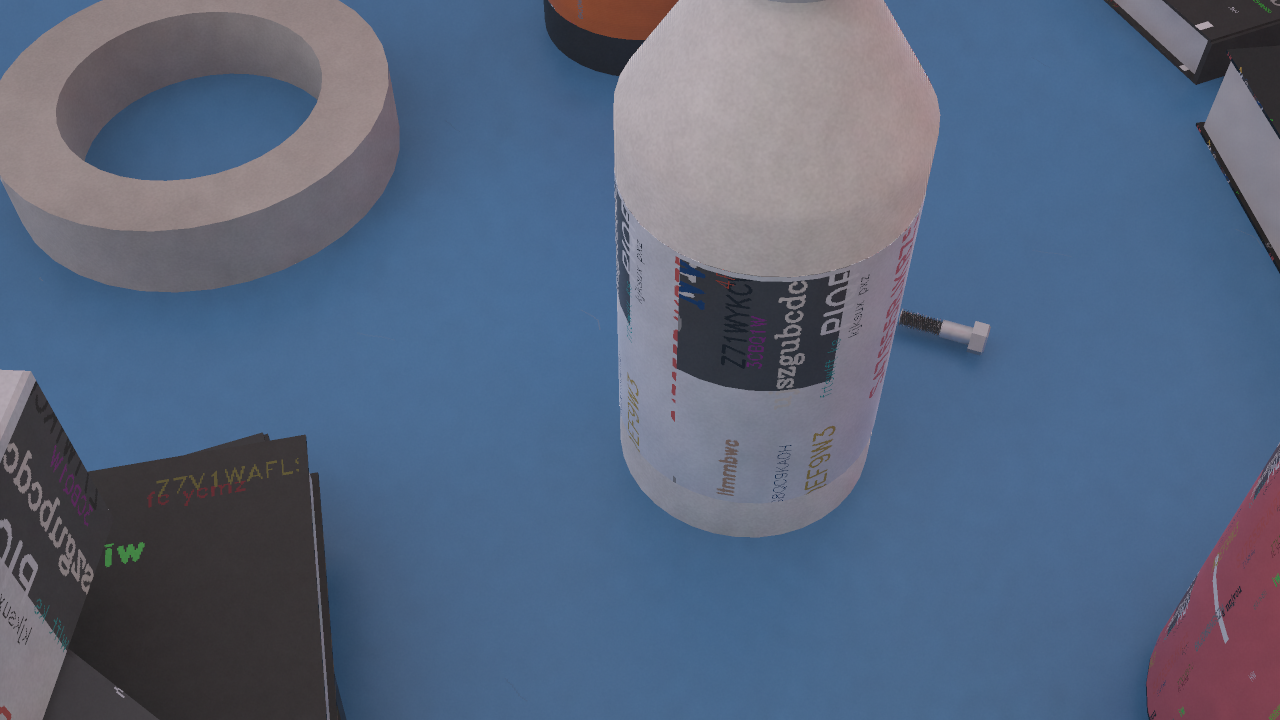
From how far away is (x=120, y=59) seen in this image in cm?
41.4

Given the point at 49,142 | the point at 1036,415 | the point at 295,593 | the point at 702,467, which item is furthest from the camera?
the point at 49,142

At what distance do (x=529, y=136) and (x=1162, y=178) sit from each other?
192mm

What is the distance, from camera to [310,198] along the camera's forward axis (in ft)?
1.21

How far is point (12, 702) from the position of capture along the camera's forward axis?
0.741 feet

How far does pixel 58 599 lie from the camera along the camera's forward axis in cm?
24.1

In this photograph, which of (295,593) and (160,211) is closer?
(295,593)

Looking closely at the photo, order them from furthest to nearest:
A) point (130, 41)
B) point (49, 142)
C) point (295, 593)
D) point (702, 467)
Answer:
1. point (130, 41)
2. point (49, 142)
3. point (702, 467)
4. point (295, 593)

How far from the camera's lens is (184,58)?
0.43m

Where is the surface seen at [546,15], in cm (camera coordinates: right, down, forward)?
(-3.1, -11.3, 44.3)

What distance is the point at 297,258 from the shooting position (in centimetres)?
38.0

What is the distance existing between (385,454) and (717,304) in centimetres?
11.6

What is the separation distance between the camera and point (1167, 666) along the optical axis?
28.1cm

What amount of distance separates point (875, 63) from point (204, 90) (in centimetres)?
26.6

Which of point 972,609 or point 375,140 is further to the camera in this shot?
point 375,140

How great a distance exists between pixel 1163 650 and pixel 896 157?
125mm

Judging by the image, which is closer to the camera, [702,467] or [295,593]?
[295,593]

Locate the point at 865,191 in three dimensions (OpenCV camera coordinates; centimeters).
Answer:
(4.1, -3.0, 24.2)

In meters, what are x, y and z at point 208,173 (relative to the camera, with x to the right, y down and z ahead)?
(-0.130, -0.056, 0.405)

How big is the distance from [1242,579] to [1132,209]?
176 mm

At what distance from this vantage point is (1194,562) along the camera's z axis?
31.9 centimetres

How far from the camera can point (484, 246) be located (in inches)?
15.17

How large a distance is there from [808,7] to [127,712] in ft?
0.56
